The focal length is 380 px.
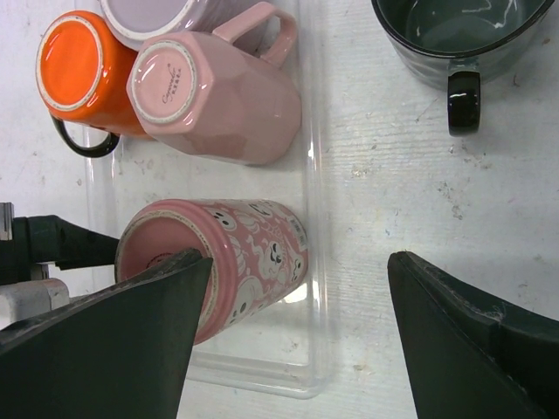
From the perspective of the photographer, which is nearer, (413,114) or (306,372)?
(413,114)

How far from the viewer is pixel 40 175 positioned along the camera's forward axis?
0.44m

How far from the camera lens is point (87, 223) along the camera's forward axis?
0.41 meters

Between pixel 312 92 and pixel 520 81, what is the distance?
0.480ft

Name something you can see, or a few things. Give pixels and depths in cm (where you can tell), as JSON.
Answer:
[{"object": "pale pink faceted mug", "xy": [216, 96], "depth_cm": 21.7}, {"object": "orange mug", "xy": [80, 65], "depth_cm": 28.7}, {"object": "lilac mug", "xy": [163, 13]}]

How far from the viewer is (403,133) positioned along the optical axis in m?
0.27

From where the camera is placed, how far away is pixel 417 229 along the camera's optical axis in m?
0.27

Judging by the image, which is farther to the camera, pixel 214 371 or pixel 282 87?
pixel 214 371

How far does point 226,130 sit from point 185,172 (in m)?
0.13

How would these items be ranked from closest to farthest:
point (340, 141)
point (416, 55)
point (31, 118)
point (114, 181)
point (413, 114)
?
point (416, 55) < point (413, 114) < point (340, 141) < point (114, 181) < point (31, 118)

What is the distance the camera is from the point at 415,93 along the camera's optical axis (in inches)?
10.49

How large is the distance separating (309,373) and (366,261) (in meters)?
0.11

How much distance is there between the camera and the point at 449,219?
26.1 cm

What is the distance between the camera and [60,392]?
6.3 cm

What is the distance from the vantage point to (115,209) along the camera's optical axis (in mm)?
396

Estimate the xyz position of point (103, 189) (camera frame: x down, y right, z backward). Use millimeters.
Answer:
(-20, -181, -402)

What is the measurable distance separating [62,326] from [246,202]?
0.658 ft

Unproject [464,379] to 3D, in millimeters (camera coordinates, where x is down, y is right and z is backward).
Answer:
(37, 40, -80)
